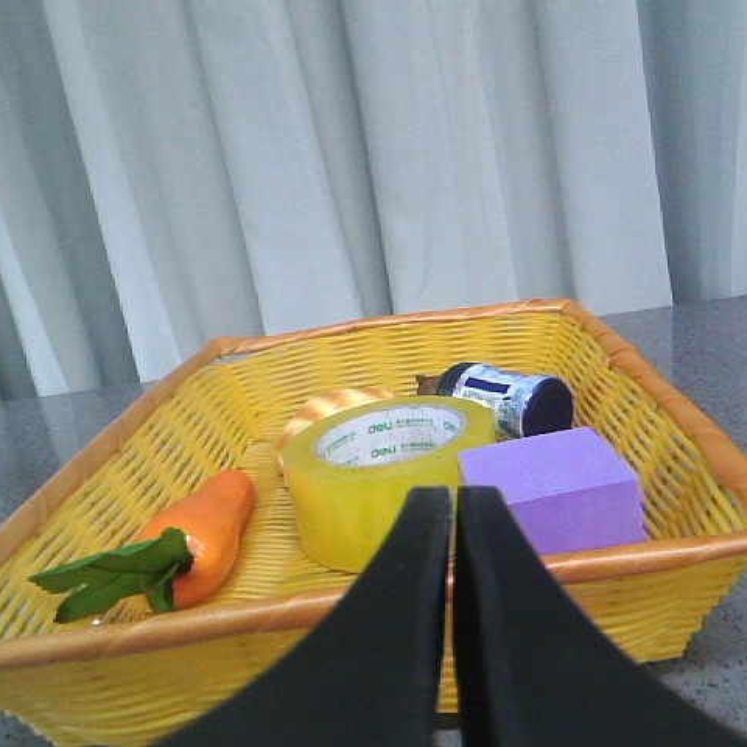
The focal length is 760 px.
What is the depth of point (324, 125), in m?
0.716
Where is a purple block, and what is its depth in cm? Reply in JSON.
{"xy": [573, 497], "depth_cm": 28.7}
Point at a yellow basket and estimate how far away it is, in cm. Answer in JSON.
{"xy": [120, 680], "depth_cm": 24.7}
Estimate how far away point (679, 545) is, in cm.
23.7
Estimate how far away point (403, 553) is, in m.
0.090
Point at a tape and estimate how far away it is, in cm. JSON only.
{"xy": [352, 467], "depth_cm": 36.1}
